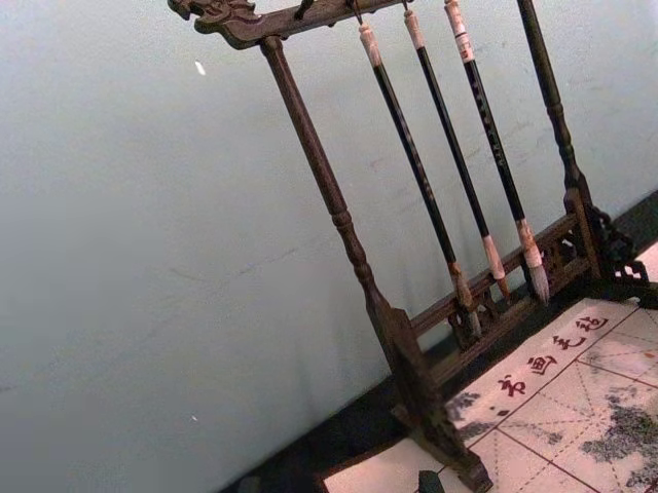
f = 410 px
Under 700 millimetres from the camera, the surface at x=436, y=17? (Y/N) Y
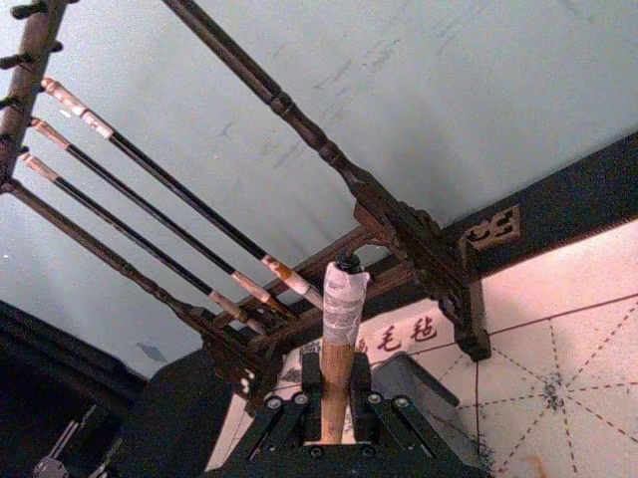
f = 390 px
Under 360 millimetres from the camera, the surface at x=514, y=31? (Y/N) Y
